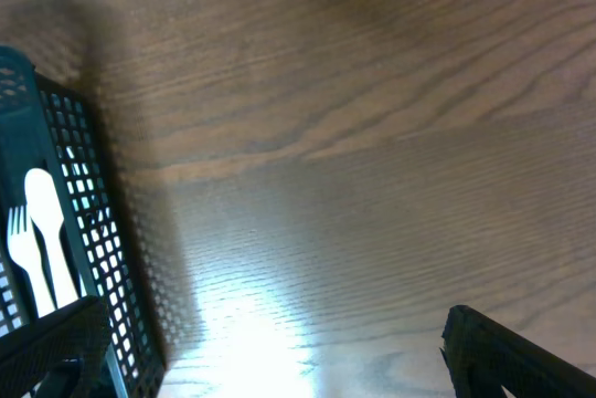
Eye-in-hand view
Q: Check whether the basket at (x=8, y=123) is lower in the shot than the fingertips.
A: No.
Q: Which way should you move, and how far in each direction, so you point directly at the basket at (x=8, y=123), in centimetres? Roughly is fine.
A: 23 centimeters left and 0 centimeters up.
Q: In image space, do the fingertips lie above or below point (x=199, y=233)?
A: In the picture, the fingertips are below point (x=199, y=233).
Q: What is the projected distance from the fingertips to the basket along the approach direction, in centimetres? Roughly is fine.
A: Still 23 centimeters.
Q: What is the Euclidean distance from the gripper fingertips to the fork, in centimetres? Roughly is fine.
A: 30 centimeters.
